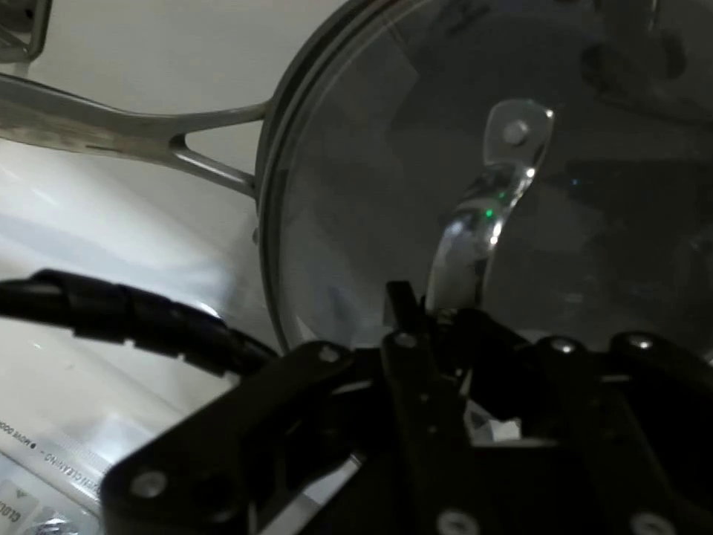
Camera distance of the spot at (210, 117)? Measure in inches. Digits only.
8.7
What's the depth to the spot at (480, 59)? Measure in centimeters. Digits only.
19.5
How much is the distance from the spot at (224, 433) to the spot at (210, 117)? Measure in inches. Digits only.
6.2
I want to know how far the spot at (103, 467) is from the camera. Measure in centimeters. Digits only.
23.8
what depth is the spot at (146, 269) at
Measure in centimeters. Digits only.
36.1
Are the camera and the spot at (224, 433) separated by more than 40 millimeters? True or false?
True.
